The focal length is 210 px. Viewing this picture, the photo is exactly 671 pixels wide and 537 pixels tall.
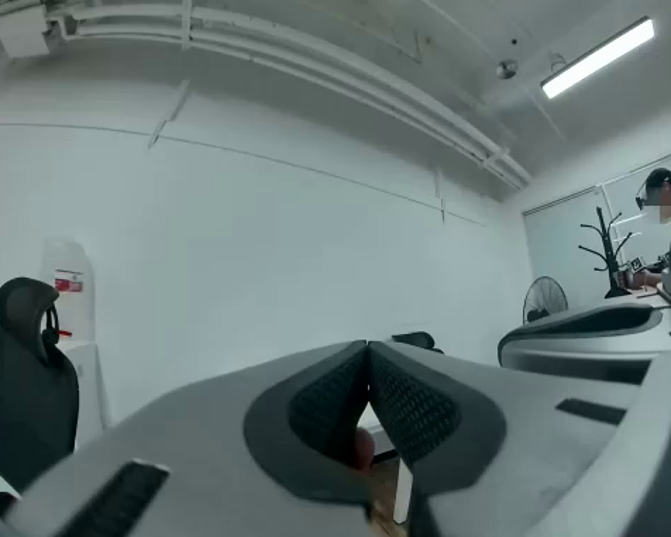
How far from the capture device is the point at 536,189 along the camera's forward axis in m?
1.945

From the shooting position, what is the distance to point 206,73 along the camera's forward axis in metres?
1.284

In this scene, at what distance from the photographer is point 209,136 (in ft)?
4.161

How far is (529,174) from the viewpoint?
190.0 centimetres

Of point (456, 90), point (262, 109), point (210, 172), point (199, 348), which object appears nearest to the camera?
point (199, 348)

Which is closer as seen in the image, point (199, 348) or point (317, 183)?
point (199, 348)

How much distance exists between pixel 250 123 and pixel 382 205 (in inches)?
49.82

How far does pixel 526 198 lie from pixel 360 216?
248.1 cm

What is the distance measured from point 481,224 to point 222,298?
273.4cm

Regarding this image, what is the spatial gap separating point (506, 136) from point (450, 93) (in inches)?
44.24

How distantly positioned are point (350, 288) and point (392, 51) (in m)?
2.269

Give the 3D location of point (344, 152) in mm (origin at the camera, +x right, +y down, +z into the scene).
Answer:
(60, -987, 1654)

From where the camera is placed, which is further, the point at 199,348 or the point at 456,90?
the point at 456,90

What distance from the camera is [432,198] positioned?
76.50 inches

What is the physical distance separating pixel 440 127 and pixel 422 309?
1.662m

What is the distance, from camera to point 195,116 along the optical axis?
1241mm

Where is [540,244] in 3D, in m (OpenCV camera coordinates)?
(2.550, -0.221, 1.942)

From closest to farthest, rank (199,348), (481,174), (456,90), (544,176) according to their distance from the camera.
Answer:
(199,348)
(456,90)
(544,176)
(481,174)

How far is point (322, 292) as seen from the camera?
4.612ft

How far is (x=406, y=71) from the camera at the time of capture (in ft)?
5.020

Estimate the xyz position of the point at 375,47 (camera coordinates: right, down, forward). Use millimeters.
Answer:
(315, -2107, 1369)

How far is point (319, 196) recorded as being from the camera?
1.504m
